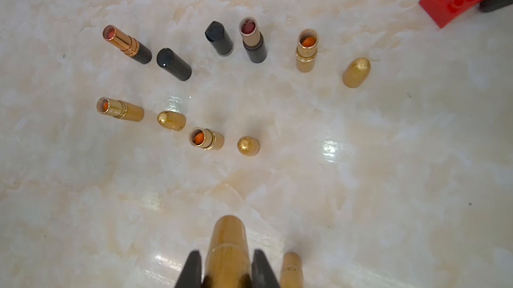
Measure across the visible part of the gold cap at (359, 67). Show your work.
True span ≈ 2.9 cm
Edges: (347, 85), (367, 58)
Span in the image = √((367 - 347)² + (85 - 58)²) = 34 px
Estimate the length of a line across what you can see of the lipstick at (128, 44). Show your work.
True span ≈ 6.0 cm
Edges: (104, 28), (150, 60)
Span in the image = √((150 - 104)² + (60 - 28)²) = 56 px
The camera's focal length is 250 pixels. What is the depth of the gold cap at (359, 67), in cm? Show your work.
Distance from the camera = focal length × true span / span in the image = 250 × 2.9 / 34 = 21.3 cm
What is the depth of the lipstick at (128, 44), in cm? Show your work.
Distance from the camera = focal length × true span / span in the image = 250 × 6.0 / 56 = 26.8 cm
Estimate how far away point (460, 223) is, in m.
0.214
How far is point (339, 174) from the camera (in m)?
0.242
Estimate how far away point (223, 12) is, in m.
0.297
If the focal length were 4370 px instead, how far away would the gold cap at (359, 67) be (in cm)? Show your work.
Distance from the camera = focal length × true span / span in the image = 4370 × 2.9 / 34 = 372.7 cm
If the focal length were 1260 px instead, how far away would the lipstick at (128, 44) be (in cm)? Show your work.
Distance from the camera = focal length × true span / span in the image = 1260 × 6.0 / 56 = 135.0 cm
